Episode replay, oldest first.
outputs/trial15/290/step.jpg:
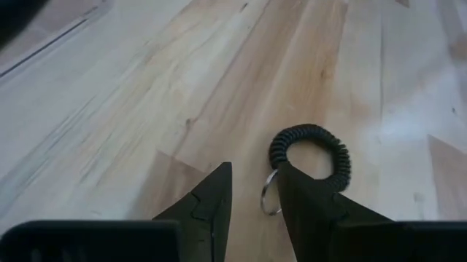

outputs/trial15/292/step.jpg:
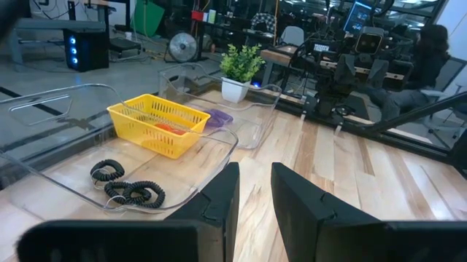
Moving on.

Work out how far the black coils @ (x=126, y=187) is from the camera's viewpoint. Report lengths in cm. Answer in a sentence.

Seen from the camera, the black coils @ (x=126, y=187) lie at a depth of 31.2 cm.

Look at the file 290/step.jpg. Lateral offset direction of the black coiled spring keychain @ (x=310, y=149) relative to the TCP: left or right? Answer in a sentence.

In the photo, the black coiled spring keychain @ (x=310, y=149) is found to the right of the gripper.

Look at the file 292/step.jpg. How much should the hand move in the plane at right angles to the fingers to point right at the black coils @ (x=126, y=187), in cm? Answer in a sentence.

Lining up the fingers on the black coils @ (x=126, y=187) means moving them 15.5 cm to the left and 11.9 cm down.

